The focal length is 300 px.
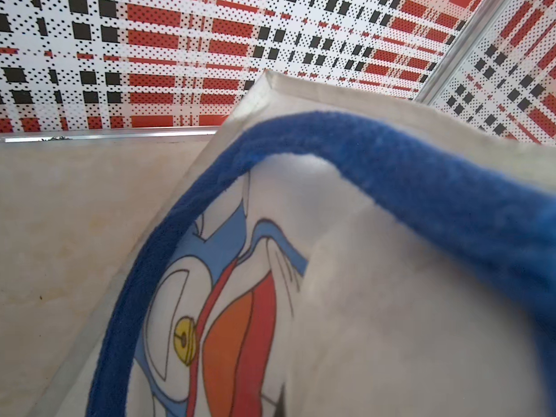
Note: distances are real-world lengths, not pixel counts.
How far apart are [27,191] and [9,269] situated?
0.351 ft

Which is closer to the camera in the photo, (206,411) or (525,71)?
(206,411)

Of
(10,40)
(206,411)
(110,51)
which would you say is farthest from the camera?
(110,51)

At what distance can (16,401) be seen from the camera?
30.7cm

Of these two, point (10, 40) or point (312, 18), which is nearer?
point (10, 40)

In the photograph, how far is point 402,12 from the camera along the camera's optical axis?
59.4cm

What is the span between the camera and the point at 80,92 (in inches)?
19.34

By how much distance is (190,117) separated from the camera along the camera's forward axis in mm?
607

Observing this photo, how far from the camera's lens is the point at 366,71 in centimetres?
69.0

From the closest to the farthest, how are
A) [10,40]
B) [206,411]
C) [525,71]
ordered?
[206,411]
[10,40]
[525,71]

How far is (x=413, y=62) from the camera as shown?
28.61 inches

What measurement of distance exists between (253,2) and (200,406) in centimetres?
51.5

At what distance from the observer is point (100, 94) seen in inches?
19.91

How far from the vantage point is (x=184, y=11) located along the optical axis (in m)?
0.451

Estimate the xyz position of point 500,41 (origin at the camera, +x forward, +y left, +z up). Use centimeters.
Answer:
(64.0, -52.0, 36.5)

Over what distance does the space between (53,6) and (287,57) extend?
35.3 cm

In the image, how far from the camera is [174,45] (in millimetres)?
487

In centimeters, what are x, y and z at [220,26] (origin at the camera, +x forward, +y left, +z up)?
(48.9, 8.9, 27.5)

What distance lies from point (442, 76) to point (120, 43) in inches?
29.58

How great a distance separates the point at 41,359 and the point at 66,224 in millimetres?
153

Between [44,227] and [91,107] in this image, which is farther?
[91,107]

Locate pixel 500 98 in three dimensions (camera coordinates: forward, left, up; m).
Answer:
(0.659, -0.533, 0.246)

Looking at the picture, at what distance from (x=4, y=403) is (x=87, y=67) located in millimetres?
394
